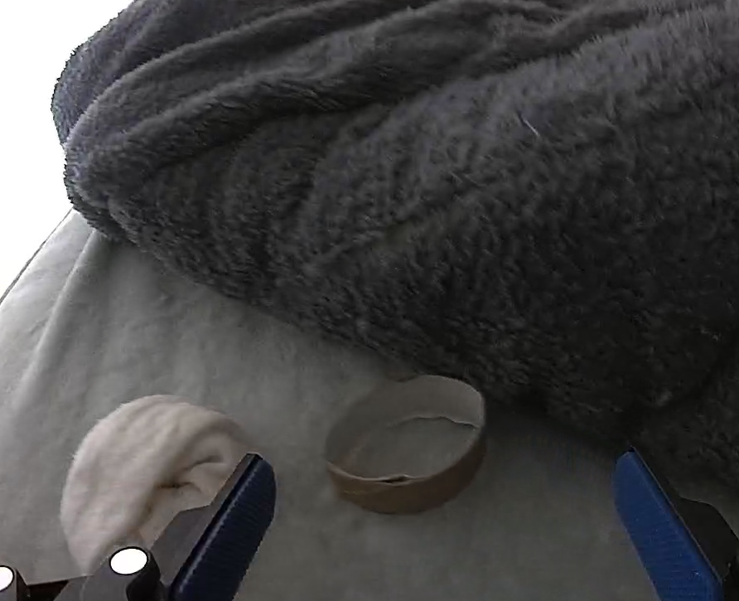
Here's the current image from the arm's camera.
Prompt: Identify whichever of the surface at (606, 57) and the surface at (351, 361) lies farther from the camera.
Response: The surface at (351, 361).

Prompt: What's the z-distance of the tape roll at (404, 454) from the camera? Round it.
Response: Maybe 17 centimetres.

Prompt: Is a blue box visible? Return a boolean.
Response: false

